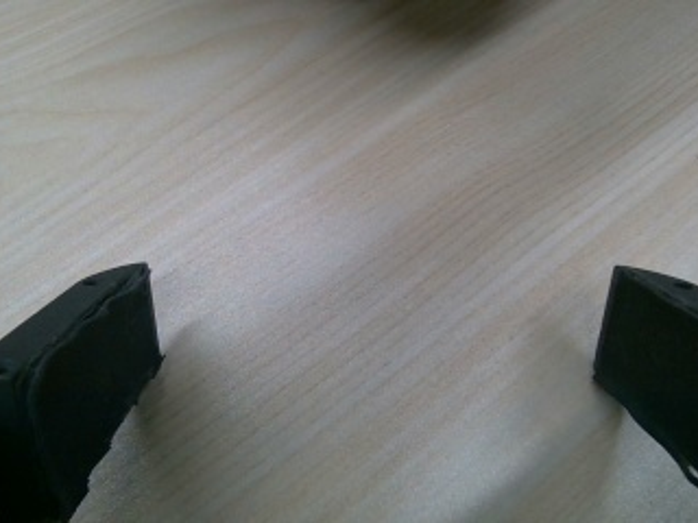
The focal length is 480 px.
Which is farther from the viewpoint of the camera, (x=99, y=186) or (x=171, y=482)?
(x=99, y=186)

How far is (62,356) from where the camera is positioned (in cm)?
6.1

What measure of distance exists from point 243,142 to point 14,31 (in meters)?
0.089

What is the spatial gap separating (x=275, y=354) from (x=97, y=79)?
0.099 m

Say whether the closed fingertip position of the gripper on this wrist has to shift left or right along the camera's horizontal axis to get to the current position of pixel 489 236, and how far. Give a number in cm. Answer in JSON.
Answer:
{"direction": "right", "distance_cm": 2.7}

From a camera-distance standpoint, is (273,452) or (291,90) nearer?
(273,452)

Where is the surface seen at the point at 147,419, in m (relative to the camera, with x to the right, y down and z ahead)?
(-0.041, 0.032, 0.094)

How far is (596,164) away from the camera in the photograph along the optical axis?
124 millimetres

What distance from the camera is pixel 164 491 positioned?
88mm

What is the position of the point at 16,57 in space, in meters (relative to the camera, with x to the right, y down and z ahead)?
(-0.100, -0.062, 0.138)

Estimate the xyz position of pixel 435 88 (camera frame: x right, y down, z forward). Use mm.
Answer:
(24, -49, 135)

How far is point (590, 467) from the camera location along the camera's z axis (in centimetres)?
9.2

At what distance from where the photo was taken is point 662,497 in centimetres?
9.0

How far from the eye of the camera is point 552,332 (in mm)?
104

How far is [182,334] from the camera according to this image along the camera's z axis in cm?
10.2

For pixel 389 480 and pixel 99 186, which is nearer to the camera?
pixel 389 480

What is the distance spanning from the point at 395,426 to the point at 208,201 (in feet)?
0.225

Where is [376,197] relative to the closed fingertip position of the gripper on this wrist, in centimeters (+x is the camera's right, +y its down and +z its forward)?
(0.1, -2.4, 0.4)

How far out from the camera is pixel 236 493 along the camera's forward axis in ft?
0.289

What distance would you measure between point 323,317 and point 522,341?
43 millimetres

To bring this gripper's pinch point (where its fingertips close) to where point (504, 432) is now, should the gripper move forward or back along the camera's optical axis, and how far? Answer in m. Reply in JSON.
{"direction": "back", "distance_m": 0.019}

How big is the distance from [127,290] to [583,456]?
0.295ft

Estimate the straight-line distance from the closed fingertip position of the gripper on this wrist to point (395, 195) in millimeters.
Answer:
25

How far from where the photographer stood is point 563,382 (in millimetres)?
99

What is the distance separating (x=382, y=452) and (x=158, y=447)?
0.044 metres
